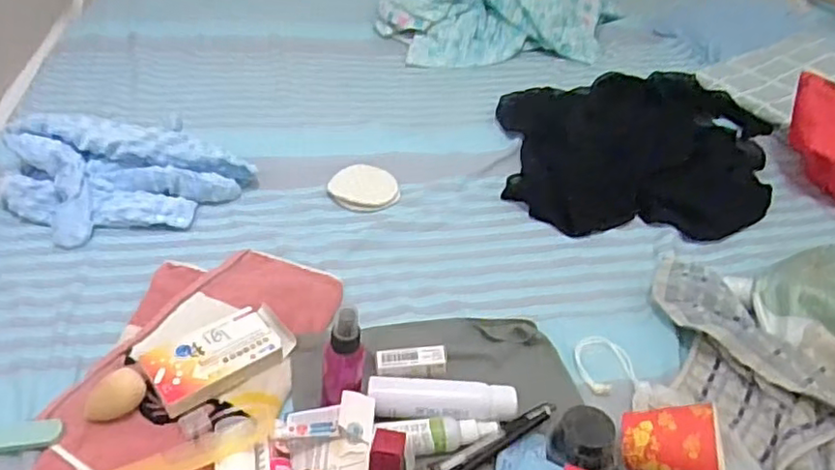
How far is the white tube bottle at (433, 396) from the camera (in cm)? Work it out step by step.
Edge pixels: (368, 395), (518, 400)
Physical span ~ 15.0 cm
Span in pixels = sqrt((518 - 368)**2 + (400 - 395)**2) = 150 px
Focal length ~ 630 px
Depth = focal length * physical span / span in pixels = 630 * 15.0 / 150 = 63.0 cm
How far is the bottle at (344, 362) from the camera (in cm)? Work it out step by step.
Edge pixels: (346, 306), (338, 404)
Physical span ~ 9.2 cm
Span in pixels = sqrt((346 - 338)**2 + (404 - 306)**2) = 98 px
Depth = focal length * physical span / span in pixels = 630 * 9.2 / 98 = 59.1 cm
